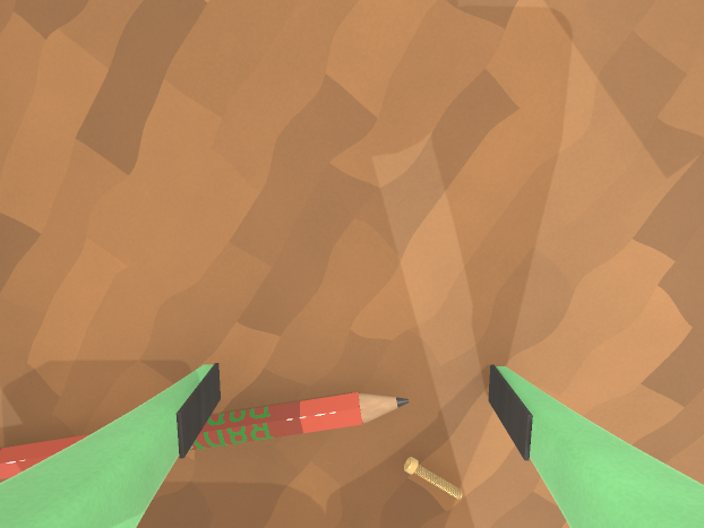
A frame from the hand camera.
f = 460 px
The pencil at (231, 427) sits 13.2 cm from the camera.
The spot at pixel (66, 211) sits 13.1 cm from the camera.
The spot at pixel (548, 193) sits 12.4 cm from the camera.
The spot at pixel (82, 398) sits 14.3 cm from the camera.
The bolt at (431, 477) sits 14.0 cm from the camera.
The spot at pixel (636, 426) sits 13.7 cm from the camera.
